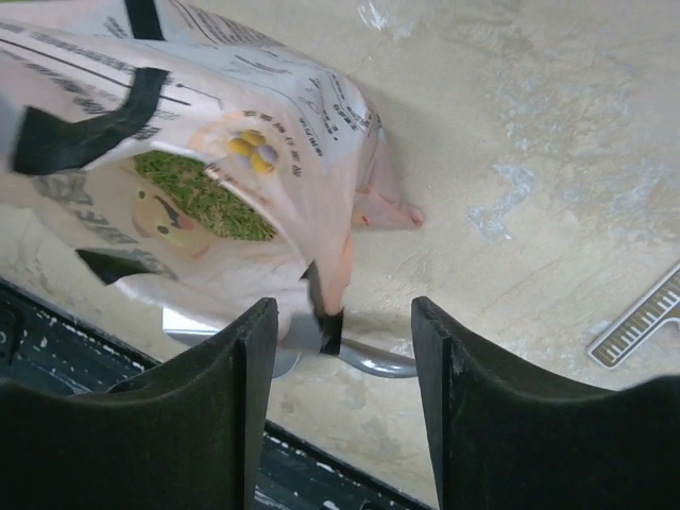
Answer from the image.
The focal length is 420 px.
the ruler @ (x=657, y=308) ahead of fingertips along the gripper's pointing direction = 0.07 metres
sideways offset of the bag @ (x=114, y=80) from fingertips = left: 0.09 metres
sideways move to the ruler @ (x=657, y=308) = right: 0.22 metres
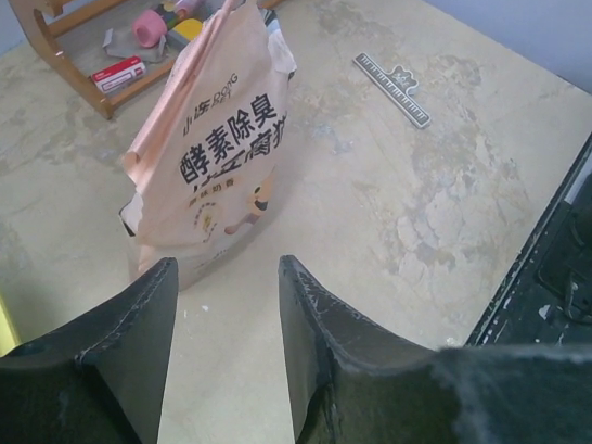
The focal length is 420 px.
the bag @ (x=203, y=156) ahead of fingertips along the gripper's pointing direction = 0.14 metres
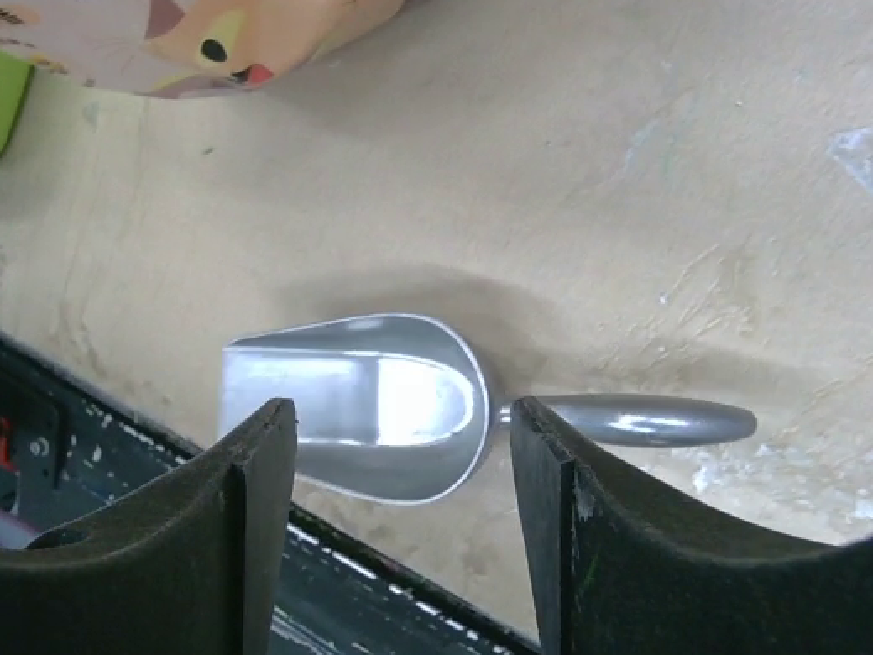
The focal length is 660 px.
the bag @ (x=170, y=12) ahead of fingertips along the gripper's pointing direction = 0.12 metres
